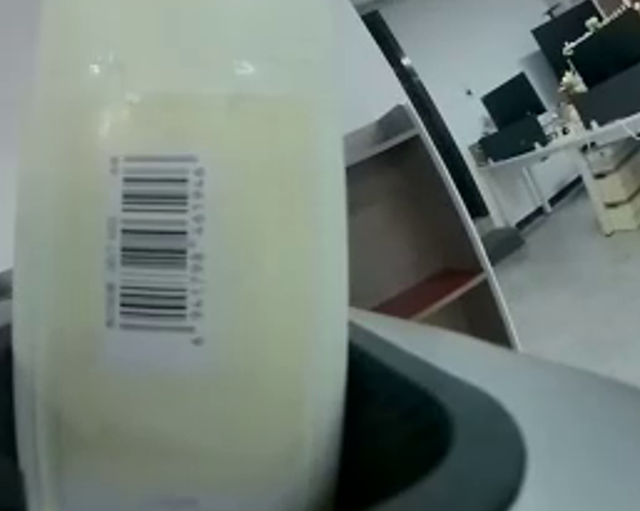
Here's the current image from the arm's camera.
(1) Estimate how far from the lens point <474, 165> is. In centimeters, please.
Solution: About 377.1 cm
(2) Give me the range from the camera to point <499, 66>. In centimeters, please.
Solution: About 375.1 cm
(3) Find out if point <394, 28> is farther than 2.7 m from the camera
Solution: Yes
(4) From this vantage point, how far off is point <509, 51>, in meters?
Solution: About 3.772 m
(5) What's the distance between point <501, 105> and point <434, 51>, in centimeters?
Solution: About 100.4 cm
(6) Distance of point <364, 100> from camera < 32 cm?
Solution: No
